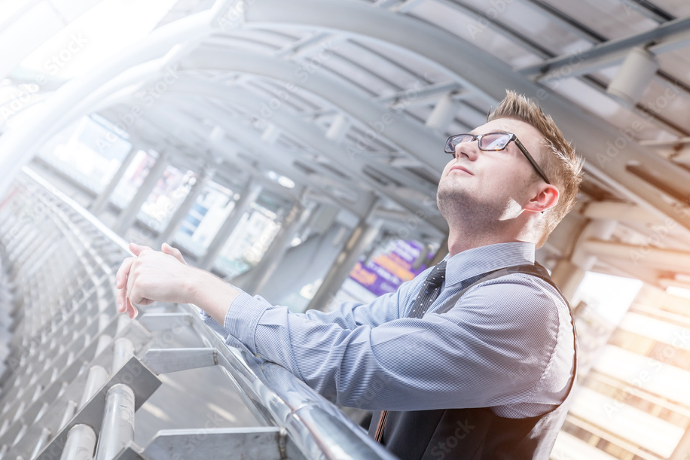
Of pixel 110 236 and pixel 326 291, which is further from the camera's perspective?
pixel 326 291

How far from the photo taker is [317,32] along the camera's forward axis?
22.1 feet

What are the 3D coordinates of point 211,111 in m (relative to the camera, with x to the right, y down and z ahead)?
(-3.37, -3.00, 14.07)

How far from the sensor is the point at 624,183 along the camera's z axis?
18.5 feet

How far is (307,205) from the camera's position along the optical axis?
19.4m

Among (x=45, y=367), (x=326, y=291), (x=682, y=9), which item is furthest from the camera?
(x=326, y=291)

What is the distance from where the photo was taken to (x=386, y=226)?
18476 millimetres

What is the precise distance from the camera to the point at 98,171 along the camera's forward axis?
88.6ft

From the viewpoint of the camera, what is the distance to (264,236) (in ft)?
94.0

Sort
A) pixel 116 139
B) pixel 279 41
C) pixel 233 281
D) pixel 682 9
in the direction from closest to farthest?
pixel 682 9, pixel 279 41, pixel 233 281, pixel 116 139

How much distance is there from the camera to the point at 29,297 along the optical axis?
5.20 metres

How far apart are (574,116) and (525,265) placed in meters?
4.68

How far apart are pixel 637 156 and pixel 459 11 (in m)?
2.29

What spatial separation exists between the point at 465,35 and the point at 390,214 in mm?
8767

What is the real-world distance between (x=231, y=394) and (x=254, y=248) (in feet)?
83.8

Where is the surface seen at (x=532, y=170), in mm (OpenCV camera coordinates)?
(489, -155, 1463)

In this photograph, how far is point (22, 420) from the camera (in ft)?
6.64

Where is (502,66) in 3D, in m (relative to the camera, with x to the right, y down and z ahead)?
(1.49, -1.54, 5.31)

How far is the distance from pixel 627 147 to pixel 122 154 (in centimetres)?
2292

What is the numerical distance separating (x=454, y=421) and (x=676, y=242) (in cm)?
804

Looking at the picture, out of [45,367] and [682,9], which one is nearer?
[45,367]

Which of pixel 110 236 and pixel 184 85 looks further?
pixel 184 85

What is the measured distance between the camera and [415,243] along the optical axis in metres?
21.7
